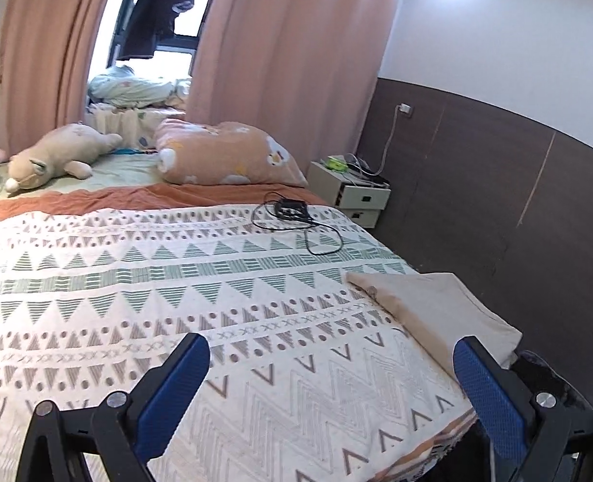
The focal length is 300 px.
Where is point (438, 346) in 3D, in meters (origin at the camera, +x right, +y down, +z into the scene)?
(0.287, 0.216, 0.530)

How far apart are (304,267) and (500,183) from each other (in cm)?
120.3

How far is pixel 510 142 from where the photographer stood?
117.8 cm

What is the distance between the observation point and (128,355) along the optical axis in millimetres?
401

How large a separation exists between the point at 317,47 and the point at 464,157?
42.39 inches

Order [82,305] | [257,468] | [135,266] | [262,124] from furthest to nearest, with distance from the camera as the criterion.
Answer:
[262,124], [135,266], [82,305], [257,468]

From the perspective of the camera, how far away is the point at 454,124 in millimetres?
1445

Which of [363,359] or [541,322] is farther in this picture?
[541,322]

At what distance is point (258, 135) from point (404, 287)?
0.904 meters

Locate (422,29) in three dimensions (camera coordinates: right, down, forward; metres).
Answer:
(0.802, -1.461, 1.512)

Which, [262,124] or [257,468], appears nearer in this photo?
[257,468]

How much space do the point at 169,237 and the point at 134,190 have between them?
36.3 centimetres

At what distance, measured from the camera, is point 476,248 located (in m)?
1.406

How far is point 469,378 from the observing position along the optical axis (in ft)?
0.289

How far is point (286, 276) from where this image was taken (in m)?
0.708

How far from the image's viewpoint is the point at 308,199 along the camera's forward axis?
47.35 inches

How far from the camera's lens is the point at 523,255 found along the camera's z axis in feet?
3.849

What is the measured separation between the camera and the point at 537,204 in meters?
1.093

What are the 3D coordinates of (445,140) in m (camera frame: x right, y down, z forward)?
(0.855, -0.600, 1.514)

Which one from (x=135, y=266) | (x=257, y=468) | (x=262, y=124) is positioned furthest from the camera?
(x=262, y=124)

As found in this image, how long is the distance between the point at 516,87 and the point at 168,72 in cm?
242.7

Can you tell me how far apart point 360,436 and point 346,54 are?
1963 mm
